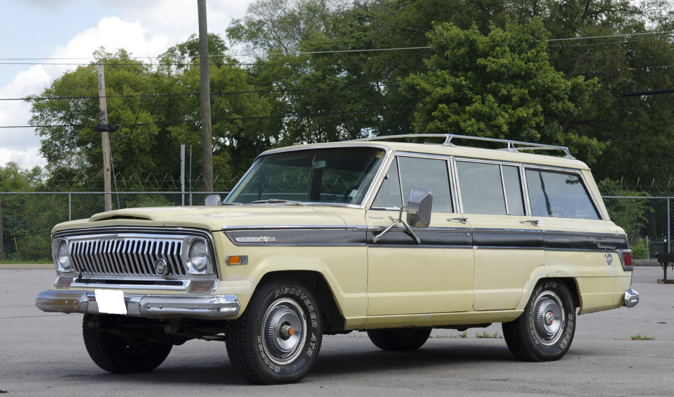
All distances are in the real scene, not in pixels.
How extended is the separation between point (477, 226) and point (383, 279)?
1.38m

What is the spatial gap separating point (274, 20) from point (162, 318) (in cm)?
6013

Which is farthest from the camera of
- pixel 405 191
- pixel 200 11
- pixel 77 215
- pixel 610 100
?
pixel 610 100

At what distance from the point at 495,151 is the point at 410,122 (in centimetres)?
3673

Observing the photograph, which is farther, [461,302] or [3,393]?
[461,302]

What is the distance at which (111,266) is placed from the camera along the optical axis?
6168mm

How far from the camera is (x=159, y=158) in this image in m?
58.4

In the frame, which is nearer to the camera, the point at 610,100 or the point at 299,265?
the point at 299,265

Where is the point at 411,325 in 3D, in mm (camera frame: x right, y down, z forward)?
(654, 1119, 7074)

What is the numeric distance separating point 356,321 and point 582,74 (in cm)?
3643

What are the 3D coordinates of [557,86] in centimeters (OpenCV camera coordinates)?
(877, -443, 3191)

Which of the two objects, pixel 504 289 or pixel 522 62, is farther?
pixel 522 62

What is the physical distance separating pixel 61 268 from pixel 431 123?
27301 millimetres

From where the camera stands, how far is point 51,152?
5869 cm

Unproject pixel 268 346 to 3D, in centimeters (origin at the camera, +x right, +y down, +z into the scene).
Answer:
(-51, 110, 598)

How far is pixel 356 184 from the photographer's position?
7035 millimetres

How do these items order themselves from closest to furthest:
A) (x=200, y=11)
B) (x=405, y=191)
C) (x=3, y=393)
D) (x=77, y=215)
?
(x=3, y=393) < (x=405, y=191) < (x=200, y=11) < (x=77, y=215)

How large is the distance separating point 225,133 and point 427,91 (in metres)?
27.2

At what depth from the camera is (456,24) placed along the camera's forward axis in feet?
134

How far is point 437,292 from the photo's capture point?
23.5 ft

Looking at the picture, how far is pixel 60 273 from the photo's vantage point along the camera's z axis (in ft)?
21.9

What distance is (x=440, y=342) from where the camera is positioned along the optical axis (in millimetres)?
10125

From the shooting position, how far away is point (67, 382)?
6.34m
